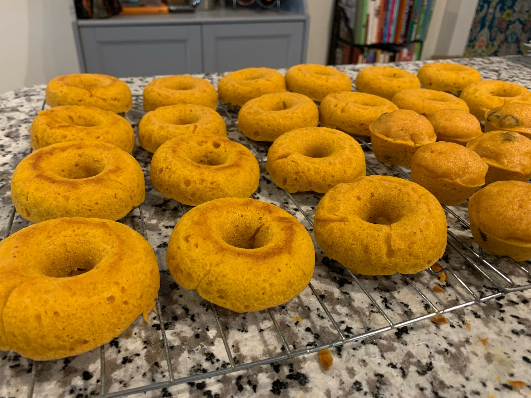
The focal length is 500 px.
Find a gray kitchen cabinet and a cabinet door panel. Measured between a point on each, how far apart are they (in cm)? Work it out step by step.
Gray kitchen cabinet: pixel (192, 41), depth ≈ 173.6 cm
Cabinet door panel: pixel (142, 50), depth ≈ 169.0 cm
Difference in the image plane ≈ 16.9 cm
Depth difference = 173.6 - 169.0 = 4.6 cm
Distance = √(difference in the image plane² + depth difference²) = √(16.9² + 4.6²) = 17.5 cm
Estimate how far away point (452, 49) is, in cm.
243.0
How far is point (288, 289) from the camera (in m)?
0.678
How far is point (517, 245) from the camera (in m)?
0.739
